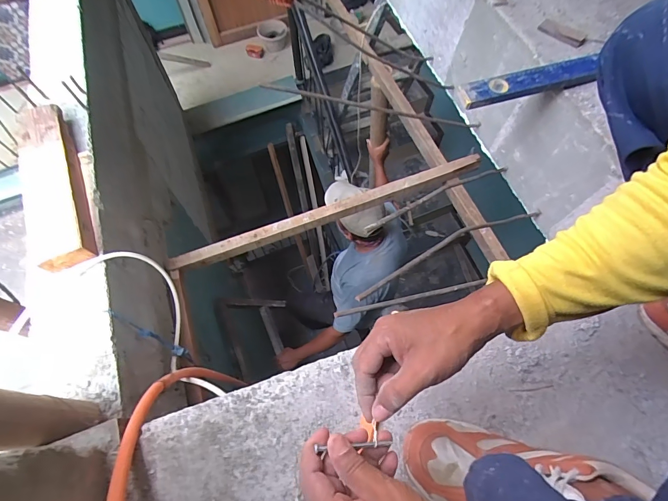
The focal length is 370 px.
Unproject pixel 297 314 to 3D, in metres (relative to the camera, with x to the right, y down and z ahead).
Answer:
(-0.183, 0.318, 1.835)

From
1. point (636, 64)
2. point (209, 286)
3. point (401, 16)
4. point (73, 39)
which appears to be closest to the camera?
point (636, 64)

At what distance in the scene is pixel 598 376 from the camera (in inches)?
20.32

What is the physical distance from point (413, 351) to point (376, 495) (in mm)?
114

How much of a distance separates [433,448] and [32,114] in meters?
1.07

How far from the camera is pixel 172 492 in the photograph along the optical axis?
0.48 m

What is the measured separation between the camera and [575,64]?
740 millimetres

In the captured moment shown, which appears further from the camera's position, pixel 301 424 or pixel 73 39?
pixel 73 39

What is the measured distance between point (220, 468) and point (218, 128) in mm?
2622

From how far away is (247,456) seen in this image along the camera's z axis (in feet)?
1.64

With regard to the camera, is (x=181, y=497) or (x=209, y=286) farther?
(x=209, y=286)

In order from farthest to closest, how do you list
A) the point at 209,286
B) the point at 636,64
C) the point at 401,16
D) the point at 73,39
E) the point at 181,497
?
the point at 209,286
the point at 401,16
the point at 73,39
the point at 181,497
the point at 636,64

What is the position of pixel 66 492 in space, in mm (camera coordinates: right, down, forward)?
(-307, 278, 422)

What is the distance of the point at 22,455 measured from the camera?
389 mm

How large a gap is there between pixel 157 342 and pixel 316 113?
84.53 inches

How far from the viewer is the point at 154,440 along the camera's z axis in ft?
1.69

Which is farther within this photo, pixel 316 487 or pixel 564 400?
pixel 564 400

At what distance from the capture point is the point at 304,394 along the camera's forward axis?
0.53m

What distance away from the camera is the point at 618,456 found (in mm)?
488

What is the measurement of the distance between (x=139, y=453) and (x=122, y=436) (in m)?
0.04

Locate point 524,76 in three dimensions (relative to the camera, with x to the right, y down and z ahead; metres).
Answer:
(0.379, -0.345, 0.728)

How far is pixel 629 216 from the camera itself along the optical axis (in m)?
0.32

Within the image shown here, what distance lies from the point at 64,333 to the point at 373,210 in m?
0.91
